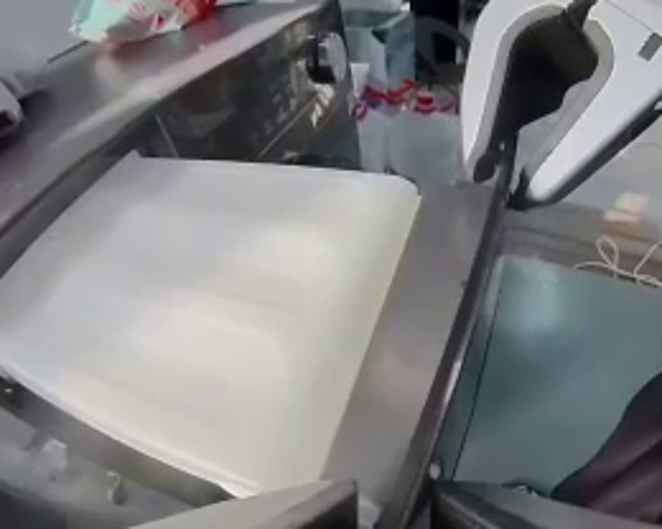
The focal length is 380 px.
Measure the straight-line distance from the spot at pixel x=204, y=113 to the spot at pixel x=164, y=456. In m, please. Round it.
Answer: 0.26m.
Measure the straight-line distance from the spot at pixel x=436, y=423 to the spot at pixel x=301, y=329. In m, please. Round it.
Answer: 0.06m.
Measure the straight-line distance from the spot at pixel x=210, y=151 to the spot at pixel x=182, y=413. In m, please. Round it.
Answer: 0.24m.
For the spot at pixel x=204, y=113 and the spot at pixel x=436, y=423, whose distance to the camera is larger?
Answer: The spot at pixel x=204, y=113.
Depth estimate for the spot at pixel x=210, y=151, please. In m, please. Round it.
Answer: 0.32m.
